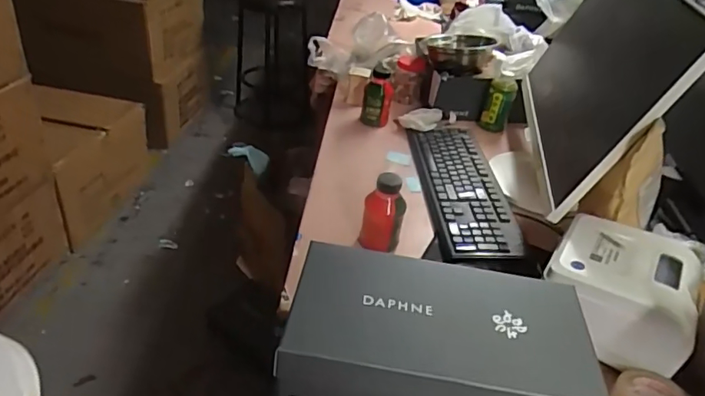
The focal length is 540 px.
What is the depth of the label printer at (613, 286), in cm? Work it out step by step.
Endpoints: (543, 272), (698, 317)
Actual span ≈ 23.1 cm
Apparent span = √((698 − 543)² + (317 − 272)²) = 161 px
Depth = focal length × actual span / apparent span = 540 × 23.1 / 161 = 77.5 cm
